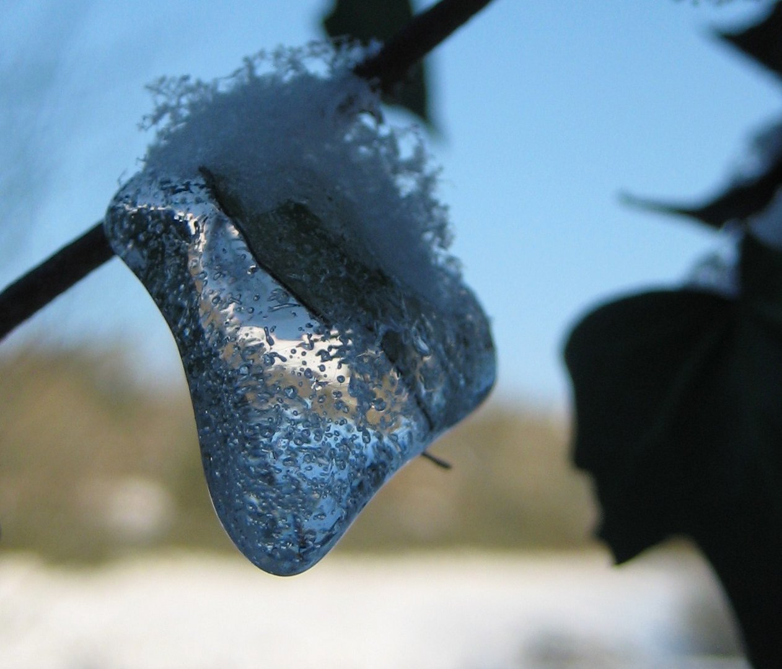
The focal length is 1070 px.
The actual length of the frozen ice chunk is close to 5.0 centimetres.
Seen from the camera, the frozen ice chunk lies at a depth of 11.1 centimetres.
